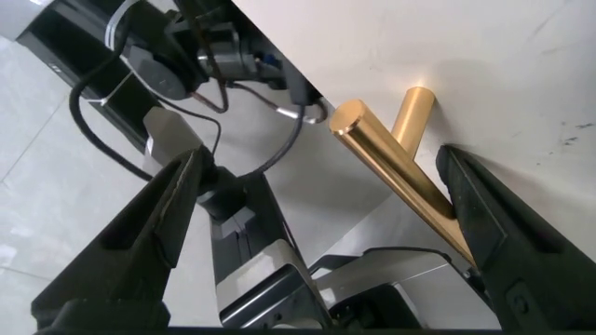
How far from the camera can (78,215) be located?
66.3 centimetres

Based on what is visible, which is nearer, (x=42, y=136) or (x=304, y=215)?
(x=42, y=136)

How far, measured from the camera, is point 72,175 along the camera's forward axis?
0.615 meters

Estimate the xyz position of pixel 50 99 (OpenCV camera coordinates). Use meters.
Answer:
(-0.440, -0.120, 0.537)

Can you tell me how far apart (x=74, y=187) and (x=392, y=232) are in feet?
2.507

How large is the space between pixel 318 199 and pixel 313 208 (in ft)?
0.101

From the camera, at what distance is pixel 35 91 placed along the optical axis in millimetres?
525

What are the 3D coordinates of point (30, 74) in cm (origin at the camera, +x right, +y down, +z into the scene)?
(-45.2, -15.5, 51.0)

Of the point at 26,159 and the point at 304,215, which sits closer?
the point at 26,159

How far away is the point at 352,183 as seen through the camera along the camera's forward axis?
863mm

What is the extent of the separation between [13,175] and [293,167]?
0.577 m

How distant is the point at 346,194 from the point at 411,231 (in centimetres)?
19.9

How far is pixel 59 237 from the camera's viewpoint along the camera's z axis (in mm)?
674

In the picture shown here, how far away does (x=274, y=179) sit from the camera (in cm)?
78.7

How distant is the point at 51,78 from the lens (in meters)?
0.527

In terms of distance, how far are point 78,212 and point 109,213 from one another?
0.191 ft

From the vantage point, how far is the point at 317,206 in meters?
0.871

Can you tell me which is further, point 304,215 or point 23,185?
point 304,215

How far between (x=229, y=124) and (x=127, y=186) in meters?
0.265

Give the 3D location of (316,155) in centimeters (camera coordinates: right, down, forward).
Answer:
(5.0, -2.7, 77.9)

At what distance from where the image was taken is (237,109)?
25.95 inches
